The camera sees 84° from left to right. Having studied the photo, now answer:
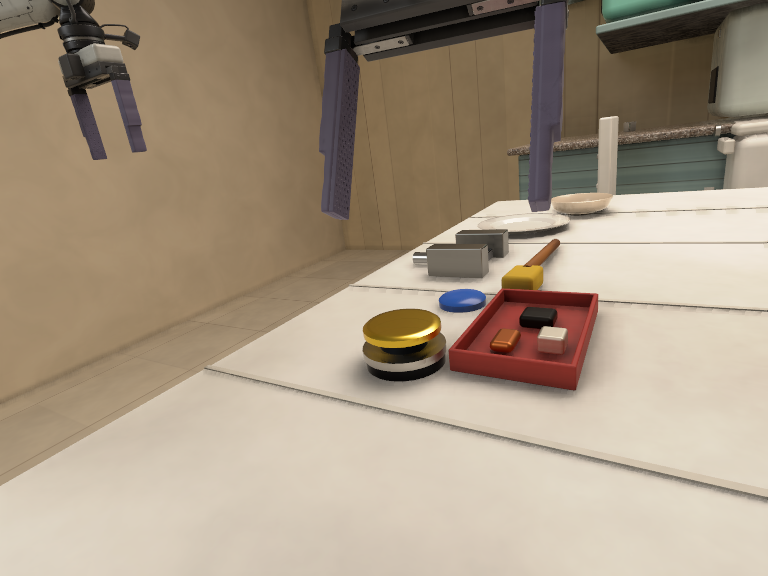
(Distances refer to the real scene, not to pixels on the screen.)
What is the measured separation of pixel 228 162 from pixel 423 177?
1.700 meters

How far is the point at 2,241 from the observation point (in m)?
2.195

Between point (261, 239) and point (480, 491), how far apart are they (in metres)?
3.576

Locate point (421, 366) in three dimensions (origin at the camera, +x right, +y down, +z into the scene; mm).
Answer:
(43, 89, 488)

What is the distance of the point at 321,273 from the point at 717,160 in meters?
2.873

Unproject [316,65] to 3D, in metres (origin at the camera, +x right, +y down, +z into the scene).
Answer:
(-0.652, -2.151, 4.155)

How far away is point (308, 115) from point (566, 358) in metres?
4.109

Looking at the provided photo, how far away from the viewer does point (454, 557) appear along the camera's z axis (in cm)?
27.8

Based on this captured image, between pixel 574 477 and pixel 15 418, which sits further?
pixel 15 418

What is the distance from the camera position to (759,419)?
36.2 cm

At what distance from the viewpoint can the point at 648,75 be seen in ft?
9.566

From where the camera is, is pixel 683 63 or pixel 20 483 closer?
pixel 20 483

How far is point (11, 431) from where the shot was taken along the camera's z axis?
1948 mm

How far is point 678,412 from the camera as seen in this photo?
0.383 m

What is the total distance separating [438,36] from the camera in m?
0.309

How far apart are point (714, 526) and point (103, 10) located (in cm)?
343.9

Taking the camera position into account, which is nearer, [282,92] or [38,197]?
[38,197]

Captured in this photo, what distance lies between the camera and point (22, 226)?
7.423ft

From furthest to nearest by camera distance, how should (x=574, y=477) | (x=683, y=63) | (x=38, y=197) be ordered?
(x=683, y=63), (x=38, y=197), (x=574, y=477)

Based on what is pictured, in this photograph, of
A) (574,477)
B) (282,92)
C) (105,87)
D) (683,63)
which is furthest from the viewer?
(282,92)

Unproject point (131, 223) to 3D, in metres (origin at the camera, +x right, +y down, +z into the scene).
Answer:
(-1.610, -0.411, 2.740)

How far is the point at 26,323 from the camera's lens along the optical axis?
2299 millimetres

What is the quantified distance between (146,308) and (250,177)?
1.339 m
